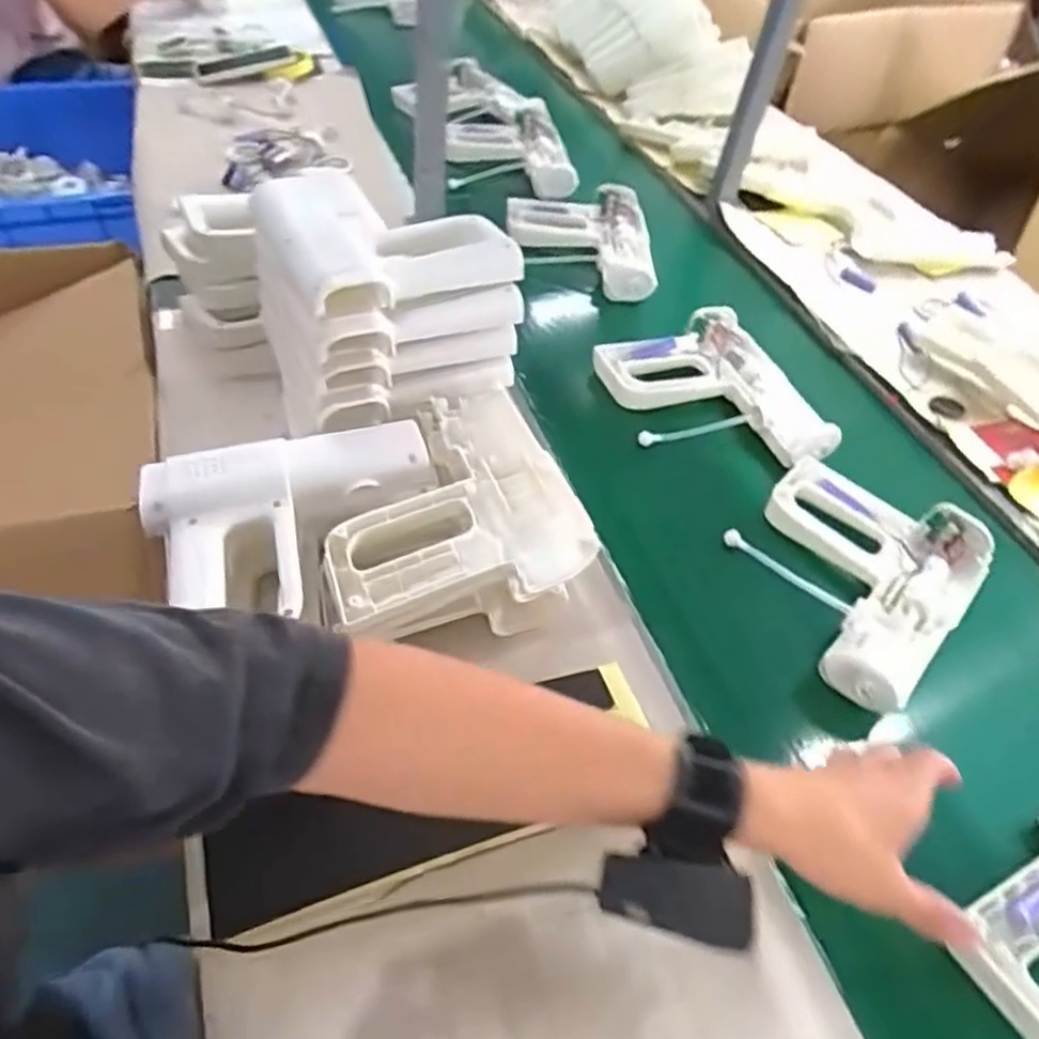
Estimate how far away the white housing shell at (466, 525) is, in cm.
57.0
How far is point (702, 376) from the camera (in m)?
0.749
